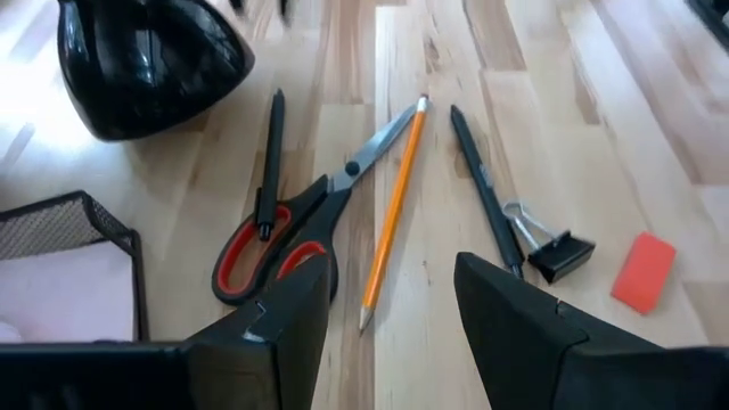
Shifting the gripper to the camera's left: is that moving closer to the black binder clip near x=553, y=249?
no

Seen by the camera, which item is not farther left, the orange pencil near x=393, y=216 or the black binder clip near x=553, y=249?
the black binder clip

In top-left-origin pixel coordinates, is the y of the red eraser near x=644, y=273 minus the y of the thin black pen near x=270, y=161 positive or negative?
positive

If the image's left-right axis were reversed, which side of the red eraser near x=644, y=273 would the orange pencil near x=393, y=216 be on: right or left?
right

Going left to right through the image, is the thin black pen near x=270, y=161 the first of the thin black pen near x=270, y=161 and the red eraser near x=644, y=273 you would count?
yes

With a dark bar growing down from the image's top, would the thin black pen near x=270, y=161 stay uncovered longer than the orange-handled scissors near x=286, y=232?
no

